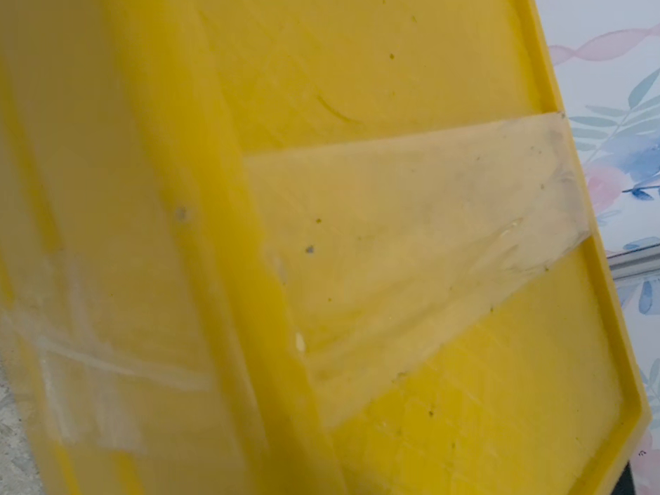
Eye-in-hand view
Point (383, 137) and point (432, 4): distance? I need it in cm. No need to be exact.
6cm or so.
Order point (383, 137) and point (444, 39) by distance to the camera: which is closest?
Going with point (383, 137).
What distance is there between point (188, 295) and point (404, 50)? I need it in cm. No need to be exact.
roughly 10cm
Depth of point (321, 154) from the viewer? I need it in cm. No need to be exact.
10cm, roughly.
